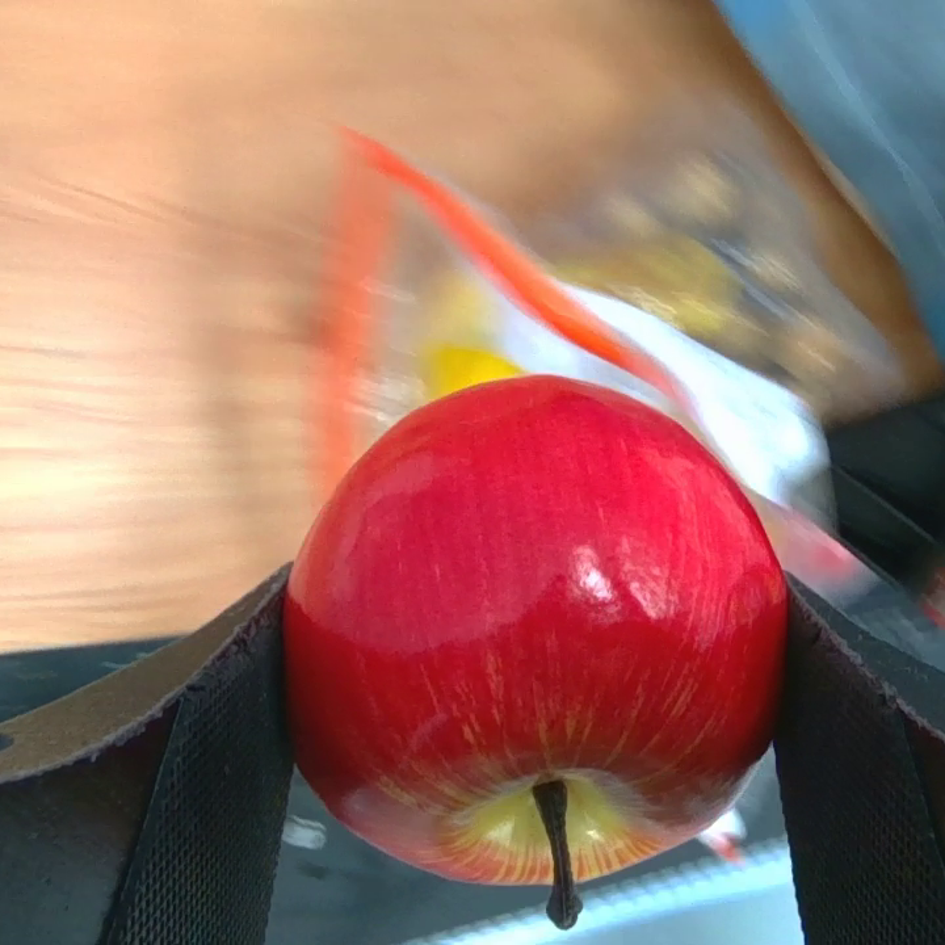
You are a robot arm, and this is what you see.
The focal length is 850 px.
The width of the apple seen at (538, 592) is 7 centimetres.
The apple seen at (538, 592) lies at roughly 10 centimetres from the camera.
